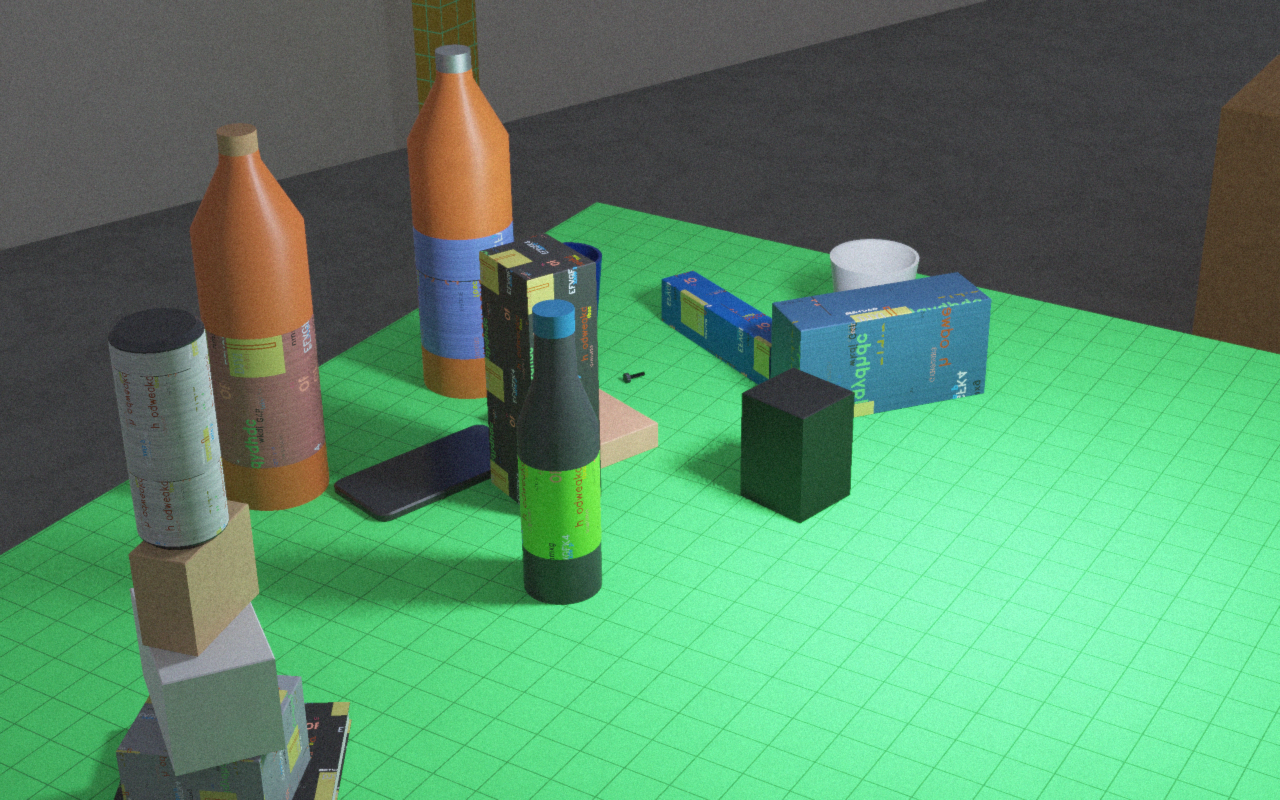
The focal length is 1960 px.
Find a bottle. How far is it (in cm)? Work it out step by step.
Pixel: (456, 220)
Opposite edges: (453, 45), (470, 398)
Size in the image = sqrt((470 - 453)**2 + (398 - 45)**2) = 353 px
Actual size ~ 31.8 cm
Distance from the camera = focal length * actual size / size in the image = 1960 * 31.8 / 353 = 176.6 cm
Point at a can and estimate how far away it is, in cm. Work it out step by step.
Pixel: (169, 427)
Opposite edges: (153, 309), (184, 549)
Size in the image = sqrt((184 - 153)**2 + (549 - 309)**2) = 242 px
Actual size ~ 14.0 cm
Distance from the camera = focal length * actual size / size in the image = 1960 * 14.0 / 242 = 113.4 cm
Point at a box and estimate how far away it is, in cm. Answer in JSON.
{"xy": [216, 697], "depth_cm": 115.2}
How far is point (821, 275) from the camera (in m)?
2.004
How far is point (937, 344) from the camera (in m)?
1.726
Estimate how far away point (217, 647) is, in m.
1.166
